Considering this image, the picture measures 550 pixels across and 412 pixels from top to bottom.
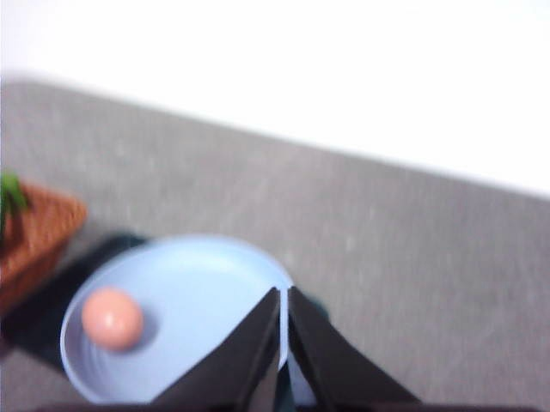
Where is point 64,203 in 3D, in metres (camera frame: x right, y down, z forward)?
(-0.227, -0.001, 0.407)

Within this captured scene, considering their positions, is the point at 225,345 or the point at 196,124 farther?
the point at 196,124

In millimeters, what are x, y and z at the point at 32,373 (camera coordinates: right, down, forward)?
(-201, 136, 312)

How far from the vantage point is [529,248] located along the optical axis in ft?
1.74

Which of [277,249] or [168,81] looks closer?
[277,249]

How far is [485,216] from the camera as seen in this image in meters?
0.59

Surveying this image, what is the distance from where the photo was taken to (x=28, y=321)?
1.142ft

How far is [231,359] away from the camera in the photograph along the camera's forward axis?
0.08 meters

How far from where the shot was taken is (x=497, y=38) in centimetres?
58.5

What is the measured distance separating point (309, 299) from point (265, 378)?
0.33 meters

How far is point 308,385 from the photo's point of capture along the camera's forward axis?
3.08 inches

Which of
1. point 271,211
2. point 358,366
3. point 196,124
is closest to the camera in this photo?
point 358,366

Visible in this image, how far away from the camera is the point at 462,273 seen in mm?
473

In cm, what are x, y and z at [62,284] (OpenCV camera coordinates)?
(-21.9, 7.9, 38.8)

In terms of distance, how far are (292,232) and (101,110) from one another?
0.52 meters

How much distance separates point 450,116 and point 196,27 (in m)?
0.49

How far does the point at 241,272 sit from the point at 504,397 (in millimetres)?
265

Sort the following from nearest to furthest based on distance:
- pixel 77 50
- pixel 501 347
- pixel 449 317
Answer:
1. pixel 501 347
2. pixel 449 317
3. pixel 77 50

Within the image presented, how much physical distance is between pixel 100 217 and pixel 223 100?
0.39 metres

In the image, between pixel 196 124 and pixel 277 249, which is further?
pixel 196 124

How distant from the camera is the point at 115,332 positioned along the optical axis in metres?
0.31

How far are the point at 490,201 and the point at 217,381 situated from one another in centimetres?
66.4

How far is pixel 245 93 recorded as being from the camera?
0.76 metres
